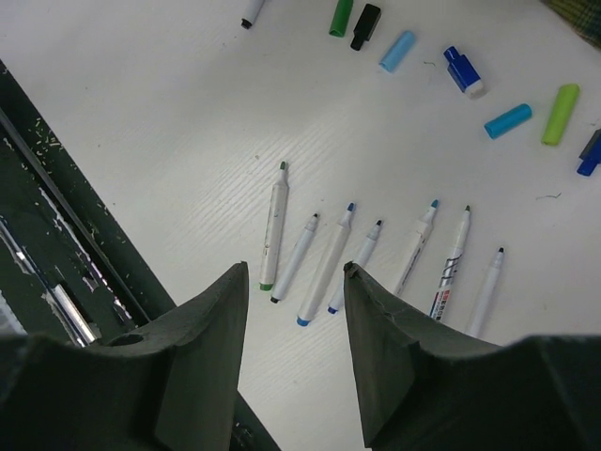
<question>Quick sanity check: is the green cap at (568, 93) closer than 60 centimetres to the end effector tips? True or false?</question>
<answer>True</answer>
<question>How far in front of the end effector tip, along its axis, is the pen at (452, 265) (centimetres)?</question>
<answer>7.3</answer>
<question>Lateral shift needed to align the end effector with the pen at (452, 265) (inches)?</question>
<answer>4.7 to the right</answer>
